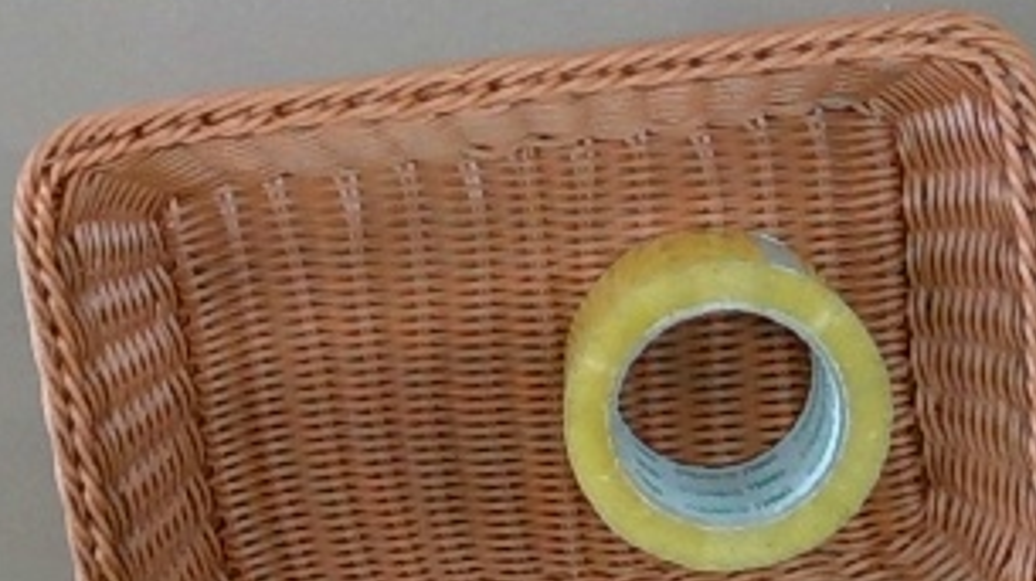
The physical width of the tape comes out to 10.9 cm.
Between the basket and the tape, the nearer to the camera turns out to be the basket.
